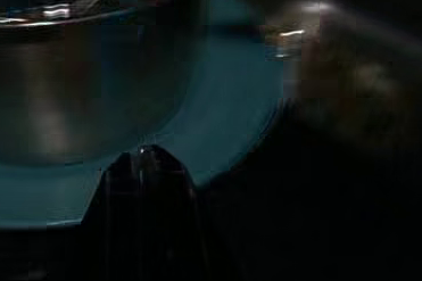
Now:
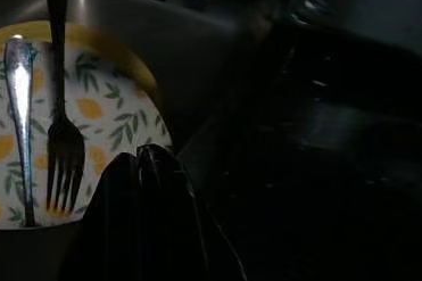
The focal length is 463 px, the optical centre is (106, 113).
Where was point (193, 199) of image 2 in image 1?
on the gripper
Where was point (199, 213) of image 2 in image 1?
on the gripper
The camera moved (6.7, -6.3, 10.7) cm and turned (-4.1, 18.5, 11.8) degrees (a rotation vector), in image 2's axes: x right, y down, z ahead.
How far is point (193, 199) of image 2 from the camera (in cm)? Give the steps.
Same point in image 1: it moves with the camera, so can't triangulate
Depth ≈ 8.4 cm
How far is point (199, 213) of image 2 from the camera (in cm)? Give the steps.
Same point in image 1: it moves with the camera, so can't triangulate
Depth ≈ 8.1 cm
